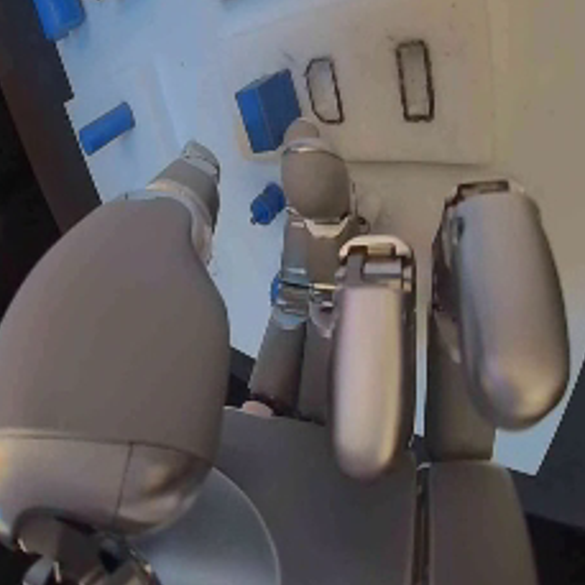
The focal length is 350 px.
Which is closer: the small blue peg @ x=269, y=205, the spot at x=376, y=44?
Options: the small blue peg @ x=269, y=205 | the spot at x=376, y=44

the spot at x=376, y=44

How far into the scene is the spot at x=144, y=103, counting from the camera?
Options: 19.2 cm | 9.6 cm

19.2 cm

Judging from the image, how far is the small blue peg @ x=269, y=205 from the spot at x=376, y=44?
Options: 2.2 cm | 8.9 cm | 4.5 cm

8.9 cm

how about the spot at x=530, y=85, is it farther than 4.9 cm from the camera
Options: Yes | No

Yes

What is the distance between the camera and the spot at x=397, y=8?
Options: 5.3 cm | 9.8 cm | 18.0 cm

9.8 cm

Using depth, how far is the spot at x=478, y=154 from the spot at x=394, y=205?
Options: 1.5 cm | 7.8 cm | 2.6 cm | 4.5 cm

4.5 cm

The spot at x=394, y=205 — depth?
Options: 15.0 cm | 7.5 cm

15.0 cm

